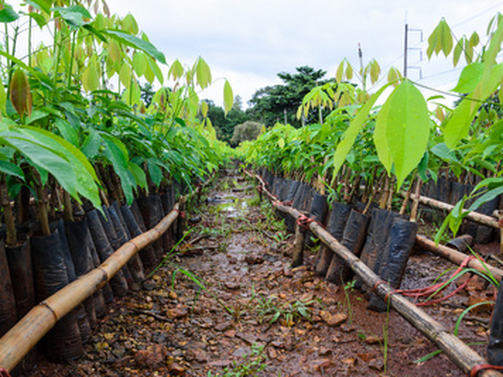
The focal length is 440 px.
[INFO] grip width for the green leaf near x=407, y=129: 0.07 meters
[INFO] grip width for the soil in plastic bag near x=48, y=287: 0.11 meters
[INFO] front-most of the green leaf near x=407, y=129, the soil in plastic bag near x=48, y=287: The green leaf
